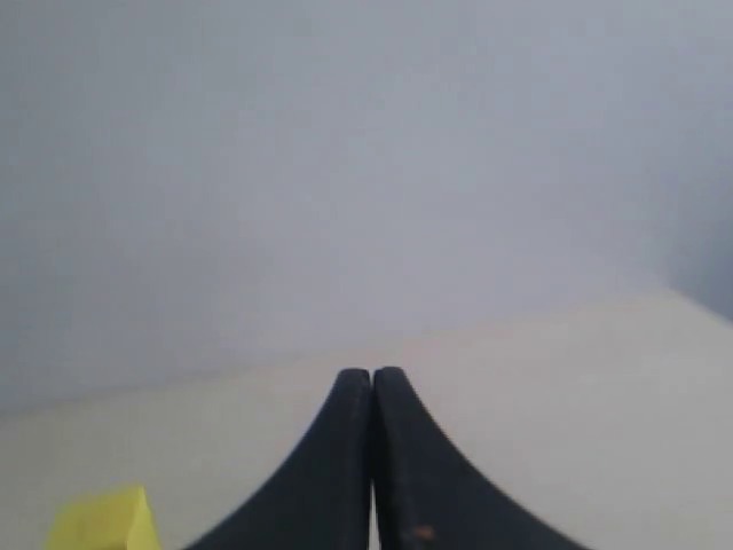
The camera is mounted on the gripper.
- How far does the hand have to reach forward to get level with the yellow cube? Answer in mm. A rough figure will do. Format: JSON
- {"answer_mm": 209}
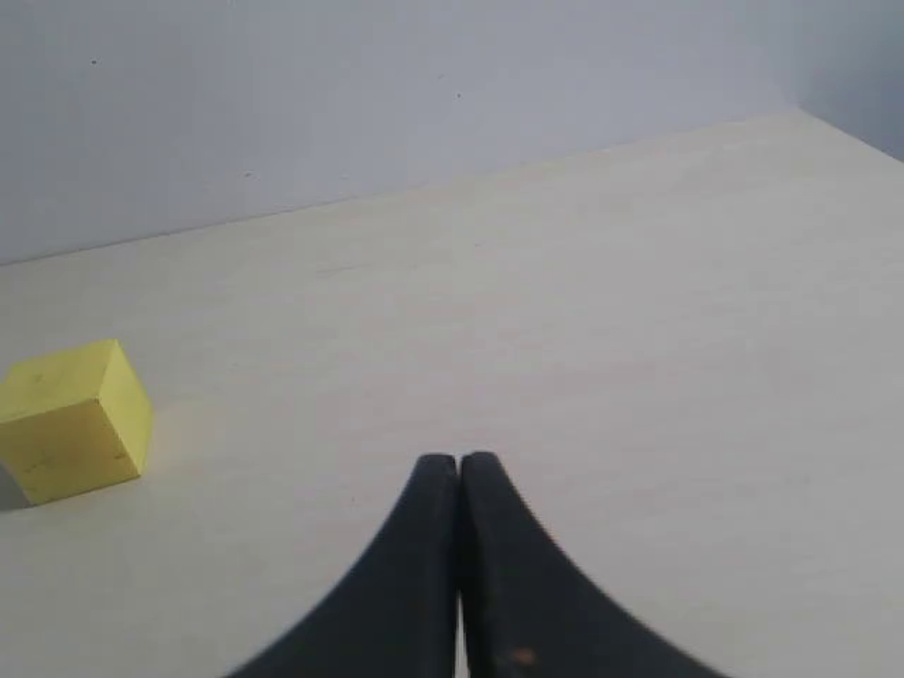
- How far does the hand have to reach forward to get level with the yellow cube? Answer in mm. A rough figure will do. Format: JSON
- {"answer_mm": 229}
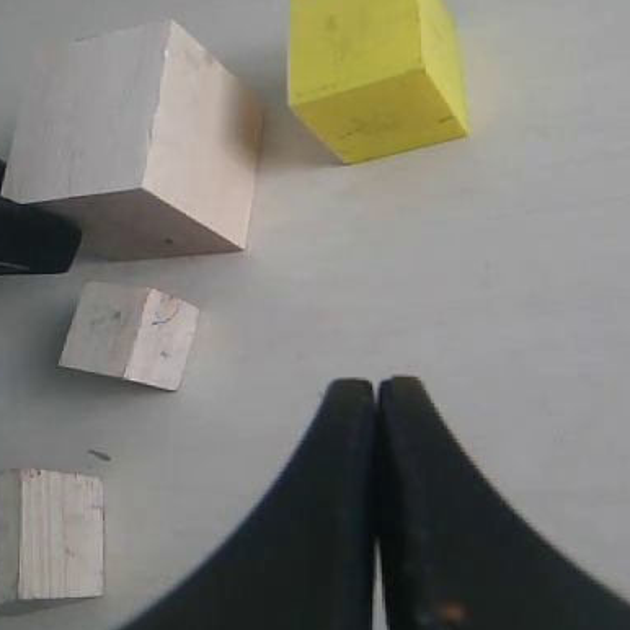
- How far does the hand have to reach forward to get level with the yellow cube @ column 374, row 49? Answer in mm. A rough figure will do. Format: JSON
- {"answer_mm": 226}
